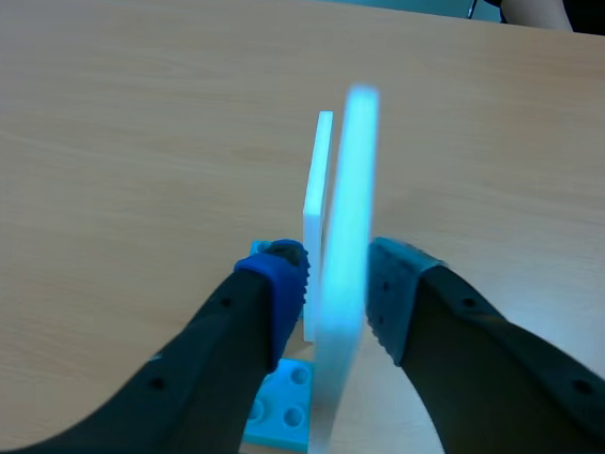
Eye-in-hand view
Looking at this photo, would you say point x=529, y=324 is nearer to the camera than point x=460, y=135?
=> yes
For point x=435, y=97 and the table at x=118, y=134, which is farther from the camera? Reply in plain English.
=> Point x=435, y=97 is further away.
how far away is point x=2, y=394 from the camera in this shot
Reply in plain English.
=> The depth is 18.5 cm.
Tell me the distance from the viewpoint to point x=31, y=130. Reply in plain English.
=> 30.2 cm, roughly.
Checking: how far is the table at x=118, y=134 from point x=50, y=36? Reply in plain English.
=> roughly 16.7 cm
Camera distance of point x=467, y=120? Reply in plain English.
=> Its depth is about 33.0 cm.
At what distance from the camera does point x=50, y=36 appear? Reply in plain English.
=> Close to 38.5 cm.
